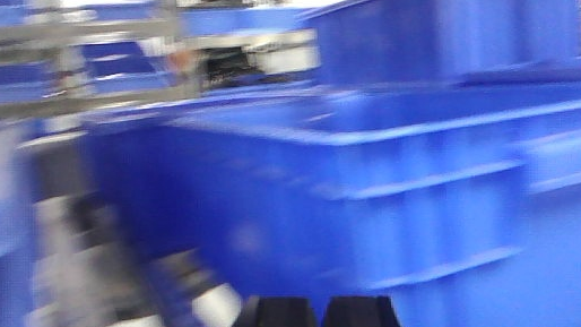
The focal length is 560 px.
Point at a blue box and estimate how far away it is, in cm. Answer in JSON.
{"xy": [442, 26], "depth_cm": 85.0}
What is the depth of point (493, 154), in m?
0.314
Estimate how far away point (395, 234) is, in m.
0.299
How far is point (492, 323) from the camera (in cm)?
33.1
